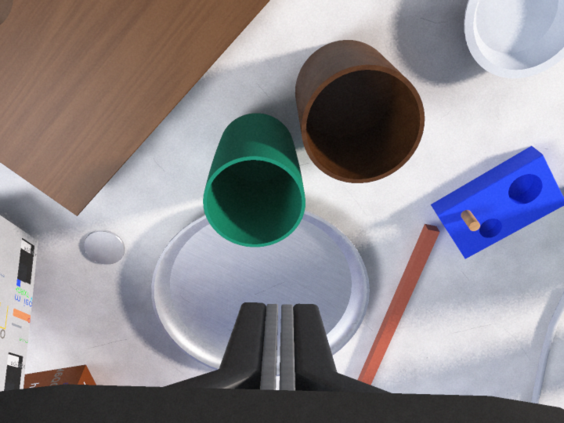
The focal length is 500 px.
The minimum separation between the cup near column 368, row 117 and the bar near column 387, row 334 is 76 millimeters.
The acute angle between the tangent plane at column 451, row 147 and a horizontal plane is 0 deg.
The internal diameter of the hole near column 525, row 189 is 20 millimeters.
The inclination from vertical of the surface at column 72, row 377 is 0 deg.
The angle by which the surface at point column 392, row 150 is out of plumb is 0 deg.
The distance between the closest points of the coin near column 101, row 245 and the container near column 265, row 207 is 85 millimeters.
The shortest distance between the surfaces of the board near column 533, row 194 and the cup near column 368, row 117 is 66 millimeters.
